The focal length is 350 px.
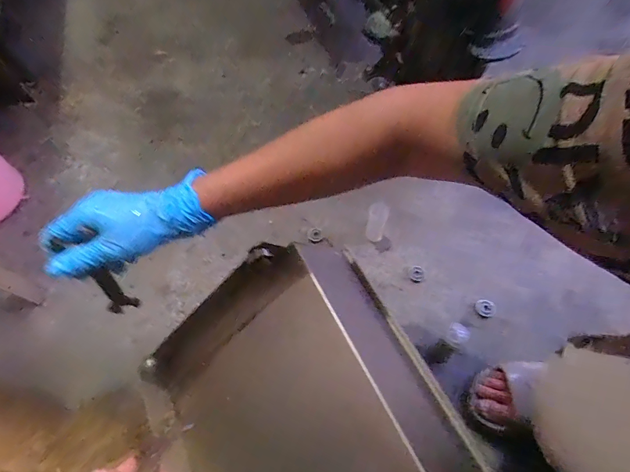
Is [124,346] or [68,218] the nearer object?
[68,218]

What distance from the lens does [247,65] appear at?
1.060 m

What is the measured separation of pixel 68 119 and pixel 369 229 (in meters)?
0.976

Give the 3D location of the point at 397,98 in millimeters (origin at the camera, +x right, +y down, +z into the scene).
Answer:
(68, -114, 292)

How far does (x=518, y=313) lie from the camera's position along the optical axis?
0.674 m

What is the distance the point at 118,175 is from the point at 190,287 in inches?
13.76

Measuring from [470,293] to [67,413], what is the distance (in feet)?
2.496

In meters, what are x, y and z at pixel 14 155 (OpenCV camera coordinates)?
(-0.822, -0.220, 0.961)

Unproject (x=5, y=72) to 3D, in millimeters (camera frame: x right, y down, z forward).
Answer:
(-845, -447, 957)

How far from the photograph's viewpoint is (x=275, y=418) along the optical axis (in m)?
0.467

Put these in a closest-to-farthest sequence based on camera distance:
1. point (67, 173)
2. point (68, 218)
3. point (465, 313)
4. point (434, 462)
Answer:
point (68, 218) < point (434, 462) < point (465, 313) < point (67, 173)

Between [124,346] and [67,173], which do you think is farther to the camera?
[67,173]

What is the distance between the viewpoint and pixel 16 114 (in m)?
0.976

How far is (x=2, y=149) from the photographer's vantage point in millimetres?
936

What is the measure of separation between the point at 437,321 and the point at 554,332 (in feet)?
0.736

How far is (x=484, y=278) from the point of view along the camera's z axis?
0.692 m

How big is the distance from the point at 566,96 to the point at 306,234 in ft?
1.941

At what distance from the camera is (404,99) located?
290mm

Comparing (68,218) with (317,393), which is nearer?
(68,218)

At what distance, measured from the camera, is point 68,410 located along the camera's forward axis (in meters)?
0.612

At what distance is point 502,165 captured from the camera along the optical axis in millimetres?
237

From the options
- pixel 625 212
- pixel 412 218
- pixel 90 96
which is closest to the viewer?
pixel 625 212

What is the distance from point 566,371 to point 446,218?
1.591 feet
